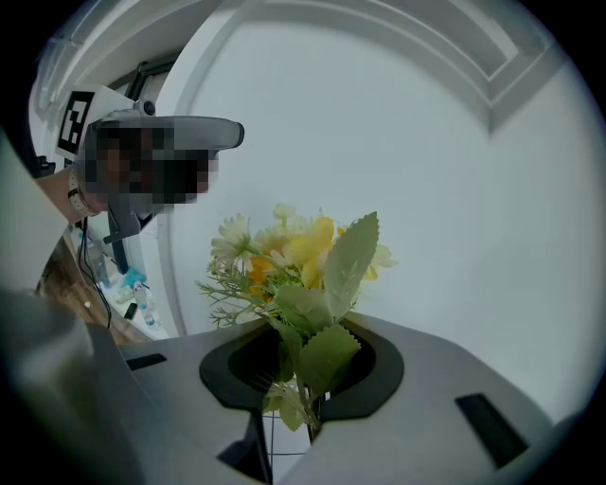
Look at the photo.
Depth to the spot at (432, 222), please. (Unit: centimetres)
33.3 cm from the camera.

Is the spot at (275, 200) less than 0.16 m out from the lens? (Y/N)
N

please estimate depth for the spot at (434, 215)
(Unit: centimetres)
32.6 cm.

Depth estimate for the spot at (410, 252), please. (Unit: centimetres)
It's about 36.3 cm away.

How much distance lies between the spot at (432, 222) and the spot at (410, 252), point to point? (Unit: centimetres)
Just about 11.2 cm.

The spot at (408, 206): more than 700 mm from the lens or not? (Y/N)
N

